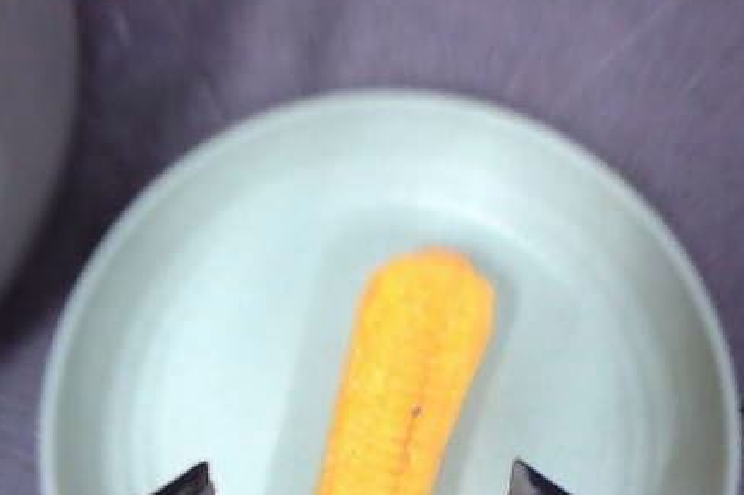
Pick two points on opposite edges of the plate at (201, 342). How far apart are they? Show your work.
True span ≈ 20.0 cm
Edges: (42, 419), (736, 419)
Apparent span = 736 - 42 = 694 px
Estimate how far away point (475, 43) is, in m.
0.275
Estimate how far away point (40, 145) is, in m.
0.225
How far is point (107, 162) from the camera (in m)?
0.276
